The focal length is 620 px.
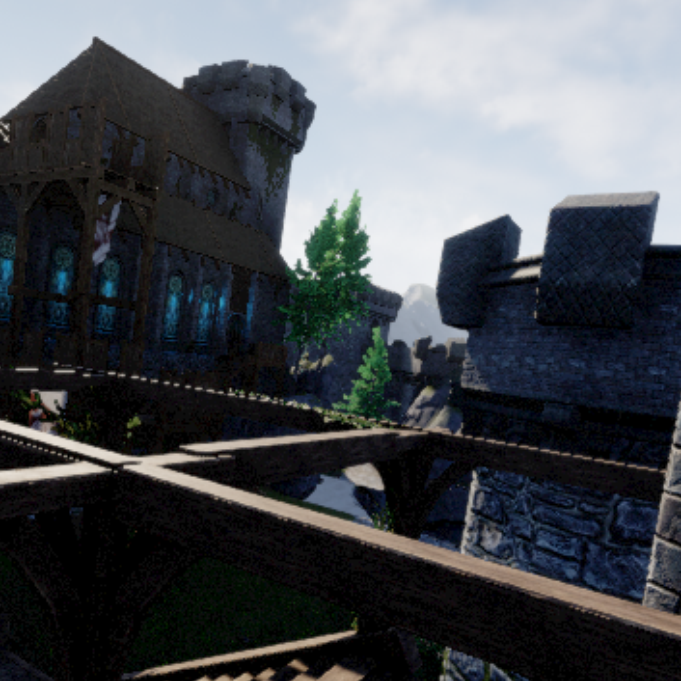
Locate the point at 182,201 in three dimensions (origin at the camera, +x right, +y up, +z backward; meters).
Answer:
(-9.71, 8.27, -36.97)

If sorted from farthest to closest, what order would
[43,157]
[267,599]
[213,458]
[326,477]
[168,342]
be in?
1. [326,477]
2. [168,342]
3. [43,157]
4. [267,599]
5. [213,458]

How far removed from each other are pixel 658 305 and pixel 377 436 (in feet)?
18.7

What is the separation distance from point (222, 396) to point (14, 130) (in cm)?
1868

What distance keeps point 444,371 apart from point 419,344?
3444 millimetres

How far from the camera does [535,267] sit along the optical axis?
39.8 feet

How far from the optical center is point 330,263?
4400 cm

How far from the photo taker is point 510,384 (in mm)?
12347

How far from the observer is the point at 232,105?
45.5 metres

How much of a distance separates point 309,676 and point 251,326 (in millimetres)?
35490

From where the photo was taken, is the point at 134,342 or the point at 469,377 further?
the point at 134,342

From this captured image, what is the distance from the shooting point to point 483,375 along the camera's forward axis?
13.3 meters

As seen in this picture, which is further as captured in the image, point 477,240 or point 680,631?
point 477,240

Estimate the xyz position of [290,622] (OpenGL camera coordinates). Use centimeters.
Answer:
(-165, -903, -1898)

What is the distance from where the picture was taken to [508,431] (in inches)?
512

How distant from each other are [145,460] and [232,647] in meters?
15.0

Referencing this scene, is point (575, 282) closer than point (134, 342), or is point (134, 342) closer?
point (575, 282)

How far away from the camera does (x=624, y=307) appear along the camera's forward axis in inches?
411

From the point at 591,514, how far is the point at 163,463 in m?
9.19

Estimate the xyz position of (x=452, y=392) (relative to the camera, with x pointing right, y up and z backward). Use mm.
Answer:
(2300, -1190, -14006)

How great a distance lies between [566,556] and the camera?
36.8ft

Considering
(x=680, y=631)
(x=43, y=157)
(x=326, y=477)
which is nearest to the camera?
(x=680, y=631)

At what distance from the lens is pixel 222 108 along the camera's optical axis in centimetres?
4582
